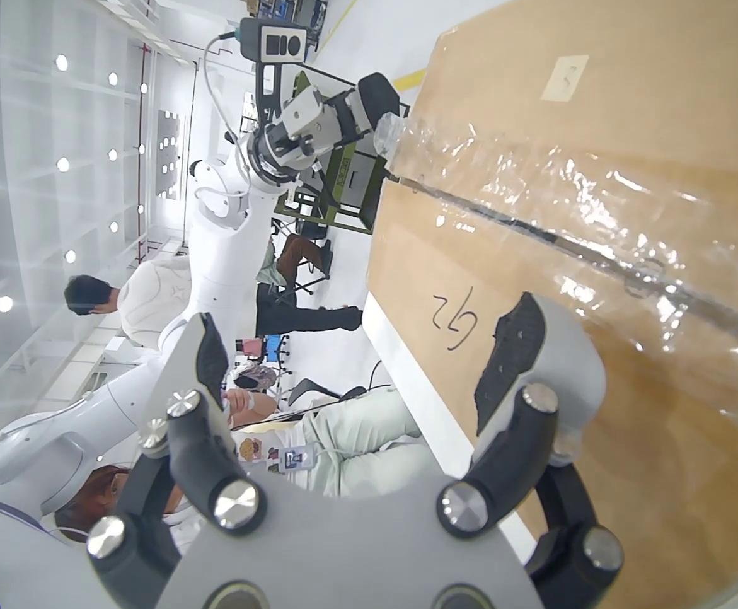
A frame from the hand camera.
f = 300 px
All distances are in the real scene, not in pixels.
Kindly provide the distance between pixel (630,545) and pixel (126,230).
~775.8 cm.

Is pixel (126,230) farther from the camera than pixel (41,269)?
Yes.

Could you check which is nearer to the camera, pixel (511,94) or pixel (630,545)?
Pixel (630,545).

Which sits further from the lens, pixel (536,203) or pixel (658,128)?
Pixel (536,203).

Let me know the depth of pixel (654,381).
~9.3 cm.

